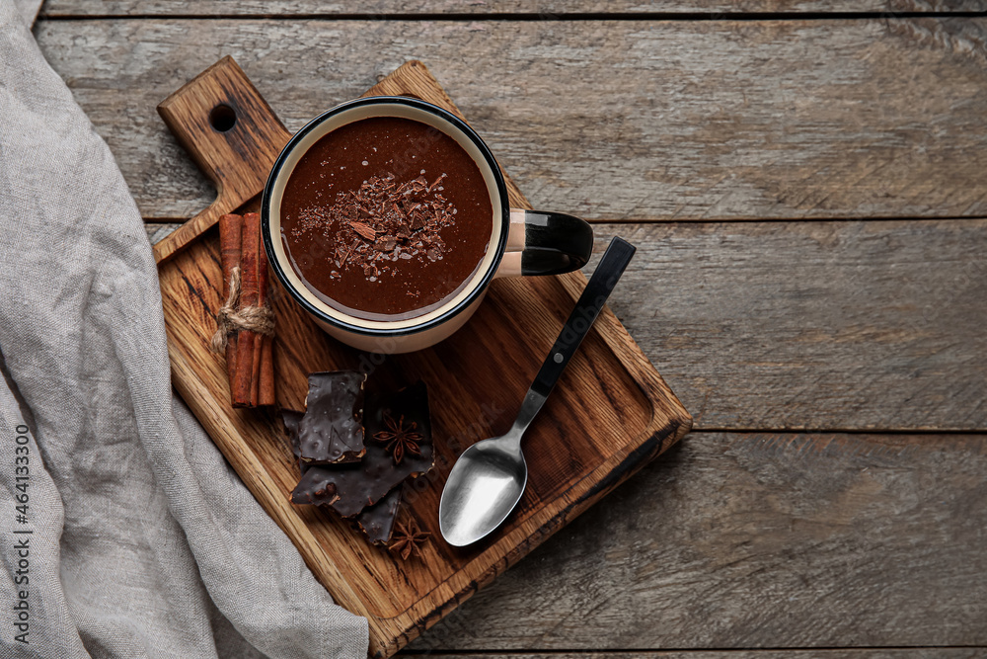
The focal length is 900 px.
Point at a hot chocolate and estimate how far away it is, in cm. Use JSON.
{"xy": [385, 217], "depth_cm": 33.9}
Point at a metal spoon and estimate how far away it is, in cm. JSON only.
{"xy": [503, 456], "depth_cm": 38.2}
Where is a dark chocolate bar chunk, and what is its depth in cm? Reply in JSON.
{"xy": [377, 456], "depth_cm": 37.5}
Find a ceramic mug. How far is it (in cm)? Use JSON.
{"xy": [500, 256], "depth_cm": 34.3}
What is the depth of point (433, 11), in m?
0.43
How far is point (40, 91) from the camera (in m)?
0.39
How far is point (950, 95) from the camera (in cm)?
43.1
